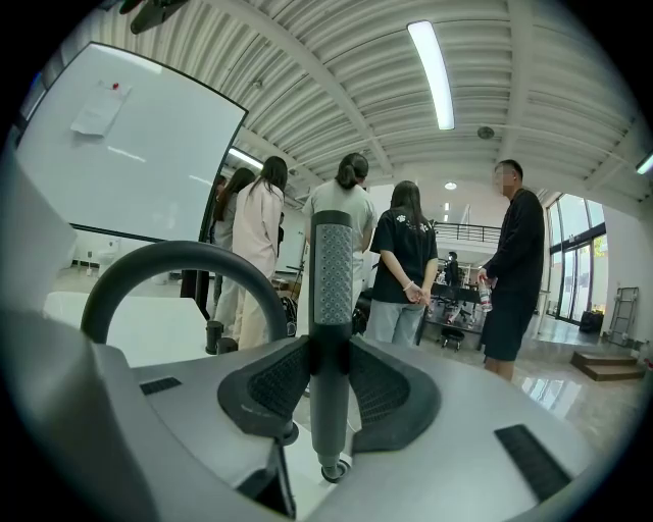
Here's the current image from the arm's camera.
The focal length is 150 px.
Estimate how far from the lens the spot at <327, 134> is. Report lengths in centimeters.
202.6cm.
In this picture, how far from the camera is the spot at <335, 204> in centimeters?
74.8cm.
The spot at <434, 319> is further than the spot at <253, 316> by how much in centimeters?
88.2cm.
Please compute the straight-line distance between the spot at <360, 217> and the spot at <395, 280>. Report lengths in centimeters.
38.4cm.
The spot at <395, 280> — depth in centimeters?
79.0cm.
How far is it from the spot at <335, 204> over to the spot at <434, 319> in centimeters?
208.1cm.
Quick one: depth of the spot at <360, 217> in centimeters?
76.6cm.
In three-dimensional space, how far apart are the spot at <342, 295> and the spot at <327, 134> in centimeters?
283.4cm.
